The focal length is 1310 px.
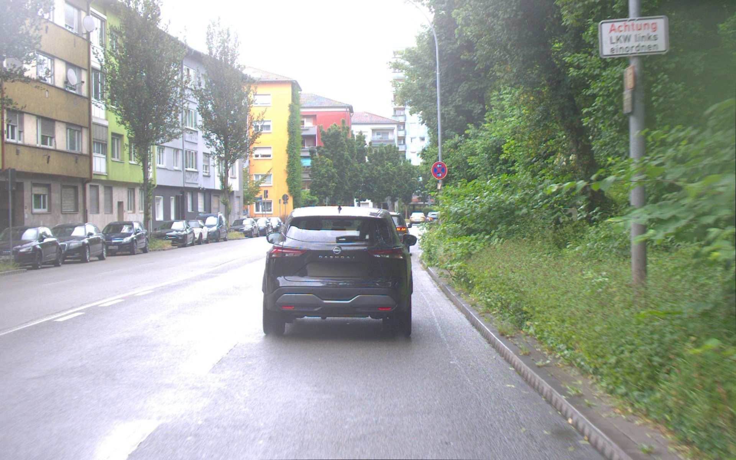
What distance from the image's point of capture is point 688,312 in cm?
973

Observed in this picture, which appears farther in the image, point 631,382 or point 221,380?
point 221,380

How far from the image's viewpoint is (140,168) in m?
74.6

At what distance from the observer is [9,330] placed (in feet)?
57.2

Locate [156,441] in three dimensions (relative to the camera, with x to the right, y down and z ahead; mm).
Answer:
(-1423, 1462, 8928)

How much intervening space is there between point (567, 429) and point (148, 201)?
7043 centimetres

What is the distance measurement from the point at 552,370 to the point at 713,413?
4.32 m

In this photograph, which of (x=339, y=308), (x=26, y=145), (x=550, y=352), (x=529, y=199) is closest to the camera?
(x=550, y=352)

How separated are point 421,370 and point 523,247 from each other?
28.6 ft

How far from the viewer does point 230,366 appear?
1335cm

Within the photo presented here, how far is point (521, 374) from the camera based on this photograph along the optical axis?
12.8 m

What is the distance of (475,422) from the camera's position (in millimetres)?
9913

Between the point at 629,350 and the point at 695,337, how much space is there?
722mm

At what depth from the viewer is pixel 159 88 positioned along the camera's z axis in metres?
63.8

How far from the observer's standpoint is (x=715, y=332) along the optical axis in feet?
27.5

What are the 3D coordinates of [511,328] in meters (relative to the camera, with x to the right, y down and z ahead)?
(1.74, 1.23, 15.65)

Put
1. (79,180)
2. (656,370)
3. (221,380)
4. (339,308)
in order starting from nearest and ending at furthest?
(656,370) < (221,380) < (339,308) < (79,180)

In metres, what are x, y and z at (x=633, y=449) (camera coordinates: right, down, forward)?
(1.67, 1.39, 8.20)

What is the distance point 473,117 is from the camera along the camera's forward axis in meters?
57.7

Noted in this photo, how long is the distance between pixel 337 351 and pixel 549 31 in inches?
496

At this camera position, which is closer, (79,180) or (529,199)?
(529,199)

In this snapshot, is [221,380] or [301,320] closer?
[221,380]

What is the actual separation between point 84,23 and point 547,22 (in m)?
43.6
